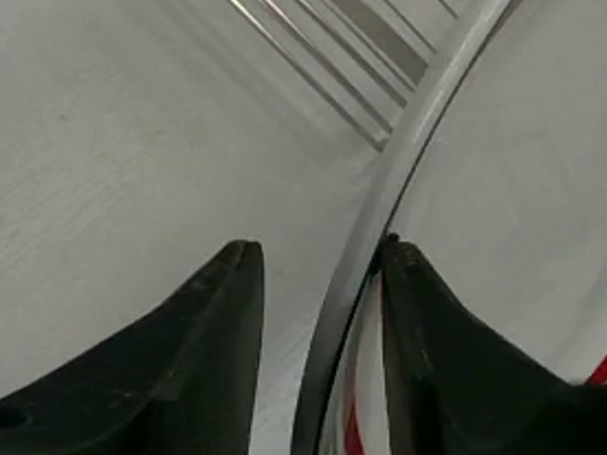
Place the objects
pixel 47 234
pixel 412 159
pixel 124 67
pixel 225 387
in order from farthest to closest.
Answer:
pixel 124 67 → pixel 47 234 → pixel 412 159 → pixel 225 387

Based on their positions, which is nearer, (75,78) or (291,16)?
(75,78)

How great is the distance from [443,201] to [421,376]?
0.320 ft

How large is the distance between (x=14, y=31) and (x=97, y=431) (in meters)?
0.35

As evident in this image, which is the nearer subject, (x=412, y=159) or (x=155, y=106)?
(x=412, y=159)

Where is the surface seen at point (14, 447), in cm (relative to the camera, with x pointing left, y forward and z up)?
(2.1, 6.6, -1.6)

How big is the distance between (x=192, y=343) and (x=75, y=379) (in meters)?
0.01

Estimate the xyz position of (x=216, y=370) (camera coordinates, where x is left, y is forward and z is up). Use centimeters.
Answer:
(1.0, 10.5, -1.7)

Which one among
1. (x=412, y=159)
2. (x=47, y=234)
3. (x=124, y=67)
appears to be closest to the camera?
(x=412, y=159)

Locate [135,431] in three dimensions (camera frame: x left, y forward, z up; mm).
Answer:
(14, 72, -16)

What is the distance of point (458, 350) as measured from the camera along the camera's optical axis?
9.5 cm

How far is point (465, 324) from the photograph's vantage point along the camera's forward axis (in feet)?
0.34

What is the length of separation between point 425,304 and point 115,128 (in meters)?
0.31

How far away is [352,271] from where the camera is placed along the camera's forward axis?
0.467 feet

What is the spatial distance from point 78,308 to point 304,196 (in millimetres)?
122

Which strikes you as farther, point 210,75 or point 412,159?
point 210,75

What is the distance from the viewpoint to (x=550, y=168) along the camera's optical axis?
203mm

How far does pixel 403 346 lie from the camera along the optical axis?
0.328 ft

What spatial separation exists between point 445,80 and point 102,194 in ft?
0.90

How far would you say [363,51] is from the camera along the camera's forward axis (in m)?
0.46

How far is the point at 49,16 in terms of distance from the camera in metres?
0.39

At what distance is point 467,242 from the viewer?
195 millimetres

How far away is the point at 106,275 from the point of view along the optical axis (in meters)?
0.38
